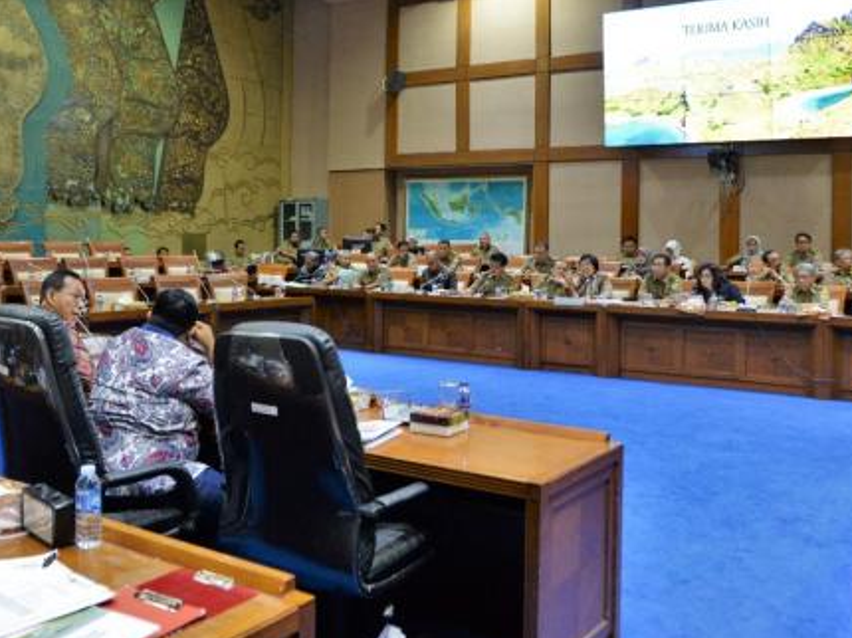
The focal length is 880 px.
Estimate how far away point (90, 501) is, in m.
1.615
